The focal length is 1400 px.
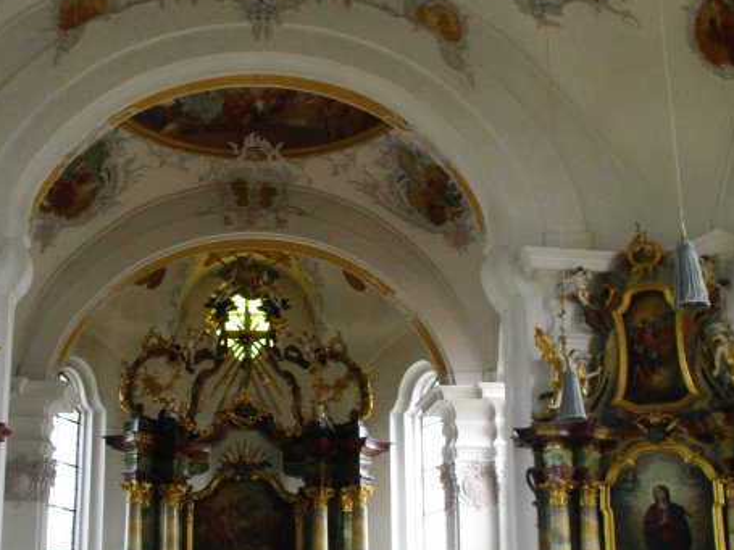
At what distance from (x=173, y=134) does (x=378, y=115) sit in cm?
414

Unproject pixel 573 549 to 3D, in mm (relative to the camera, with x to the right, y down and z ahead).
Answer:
(2115, 2818, 14410)

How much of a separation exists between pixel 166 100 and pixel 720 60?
6.47m

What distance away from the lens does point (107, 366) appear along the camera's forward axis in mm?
24206

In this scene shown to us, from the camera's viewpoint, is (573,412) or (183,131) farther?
(183,131)

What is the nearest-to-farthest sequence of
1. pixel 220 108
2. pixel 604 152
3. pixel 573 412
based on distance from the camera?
1. pixel 573 412
2. pixel 604 152
3. pixel 220 108

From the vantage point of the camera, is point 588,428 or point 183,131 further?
point 183,131

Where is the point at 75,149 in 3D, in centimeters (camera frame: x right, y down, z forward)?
(-339, -146, 1614)

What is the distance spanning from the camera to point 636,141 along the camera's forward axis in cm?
1594

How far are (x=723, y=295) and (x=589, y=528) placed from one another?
2973 mm

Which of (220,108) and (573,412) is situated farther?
(220,108)

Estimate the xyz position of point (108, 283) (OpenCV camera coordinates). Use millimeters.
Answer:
(-3893, 119, 20918)

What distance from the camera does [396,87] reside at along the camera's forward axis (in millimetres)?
16334

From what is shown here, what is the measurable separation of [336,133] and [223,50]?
3776mm

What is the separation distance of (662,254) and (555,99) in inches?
87.7

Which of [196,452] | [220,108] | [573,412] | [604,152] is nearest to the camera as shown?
[573,412]

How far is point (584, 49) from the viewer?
1574 cm

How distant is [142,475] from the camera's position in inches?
904

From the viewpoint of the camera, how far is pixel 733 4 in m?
14.6

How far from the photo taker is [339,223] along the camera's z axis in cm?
2141

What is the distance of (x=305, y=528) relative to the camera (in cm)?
2327

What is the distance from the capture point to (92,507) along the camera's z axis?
23.5m

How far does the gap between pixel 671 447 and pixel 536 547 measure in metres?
1.75
